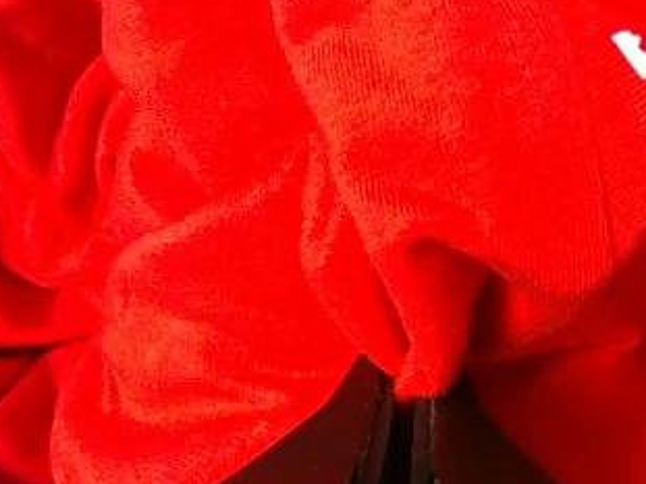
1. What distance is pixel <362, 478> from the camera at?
8.3 cm.
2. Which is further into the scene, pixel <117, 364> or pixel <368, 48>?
Pixel <117, 364>.
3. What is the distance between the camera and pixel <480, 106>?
9.2 cm.
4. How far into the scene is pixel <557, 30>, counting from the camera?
9.5 cm.
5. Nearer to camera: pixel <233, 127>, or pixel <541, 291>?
Pixel <541, 291>.
